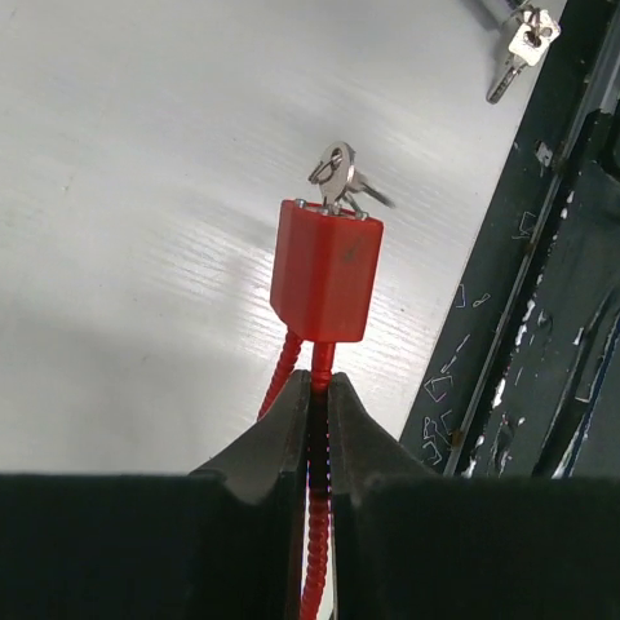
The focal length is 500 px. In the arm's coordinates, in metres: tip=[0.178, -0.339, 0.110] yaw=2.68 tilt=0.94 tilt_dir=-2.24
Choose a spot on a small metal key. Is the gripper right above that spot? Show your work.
Small metal key: pixel (537, 31)
Where the gripper would land: (265, 360)
Gap right in the image ≈ 0.136 m
Gap up in the image ≈ 0.169 m
Image right, in the arm's axes = (cos(yaw), sin(yaw)) = (cos(2.68), sin(2.68)) = (-0.895, 0.445)
Image up, in the arm's axes = (-sin(yaw), cos(yaw)) = (-0.445, -0.895)
Move = gap right · image right + gap up · image up = 0.136 · (-0.895, 0.445) + 0.169 · (-0.445, -0.895) = (-0.197, -0.091) m
Target = tip + move = (0.178, -0.339) + (-0.197, -0.091) = (-0.019, -0.430) m
Length of the move = √((-0.197)² + (-0.091)²) = 0.217 m
Lined up (within 0.02 m)? 0.217 ≥ 0.02, so no
